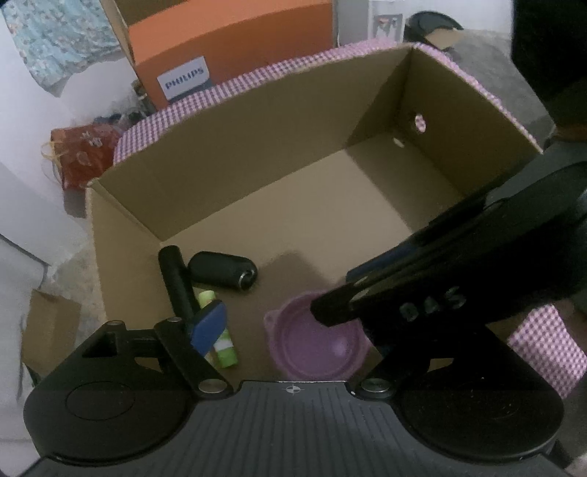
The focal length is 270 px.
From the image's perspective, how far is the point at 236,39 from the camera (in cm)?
41.0

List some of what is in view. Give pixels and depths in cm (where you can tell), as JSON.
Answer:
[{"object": "cardboard box", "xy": [257, 147], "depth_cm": 22.4}, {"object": "pink plastic lid", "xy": [315, 345]}, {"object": "red bag", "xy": [84, 154], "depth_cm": 62.6}, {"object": "black tube", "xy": [176, 283], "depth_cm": 21.5}, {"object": "green glue stick", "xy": [222, 345]}, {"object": "stubby black cylinder", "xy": [220, 272], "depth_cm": 22.1}]

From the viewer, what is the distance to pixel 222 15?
387mm

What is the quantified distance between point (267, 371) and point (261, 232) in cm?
12.2

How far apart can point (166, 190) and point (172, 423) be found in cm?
20.1

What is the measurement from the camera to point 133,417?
4.2cm

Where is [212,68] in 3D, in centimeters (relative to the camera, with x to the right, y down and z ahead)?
(-15.9, -33.4, 44.1)

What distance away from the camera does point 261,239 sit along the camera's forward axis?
246mm

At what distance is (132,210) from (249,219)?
0.109 metres

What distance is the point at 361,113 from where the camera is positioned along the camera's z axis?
247mm

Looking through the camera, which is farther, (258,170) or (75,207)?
(75,207)

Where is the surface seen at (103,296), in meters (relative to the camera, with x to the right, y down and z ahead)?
(-0.104, 0.030, 0.121)

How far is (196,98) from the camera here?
35.2 centimetres

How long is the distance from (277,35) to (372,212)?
1.455 ft

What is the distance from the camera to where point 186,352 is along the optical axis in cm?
7.7

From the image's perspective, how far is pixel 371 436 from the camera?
0.045m

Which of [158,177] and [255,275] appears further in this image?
[255,275]

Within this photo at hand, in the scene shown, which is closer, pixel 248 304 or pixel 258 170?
pixel 248 304
